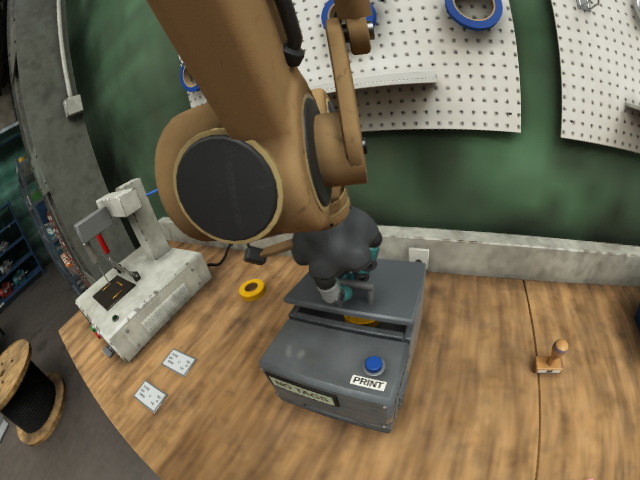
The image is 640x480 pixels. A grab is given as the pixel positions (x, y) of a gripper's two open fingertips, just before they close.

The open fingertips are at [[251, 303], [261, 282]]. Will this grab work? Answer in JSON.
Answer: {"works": true}

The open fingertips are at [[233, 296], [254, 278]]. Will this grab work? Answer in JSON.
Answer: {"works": false, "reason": "slips"}

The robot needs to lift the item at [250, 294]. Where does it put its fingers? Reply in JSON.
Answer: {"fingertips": [[238, 298], [269, 285]]}

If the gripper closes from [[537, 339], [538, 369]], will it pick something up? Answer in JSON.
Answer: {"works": false, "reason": "misses"}

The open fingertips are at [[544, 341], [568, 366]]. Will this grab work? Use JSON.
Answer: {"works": true}

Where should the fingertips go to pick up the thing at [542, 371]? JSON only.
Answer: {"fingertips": [[538, 352], [571, 355]]}

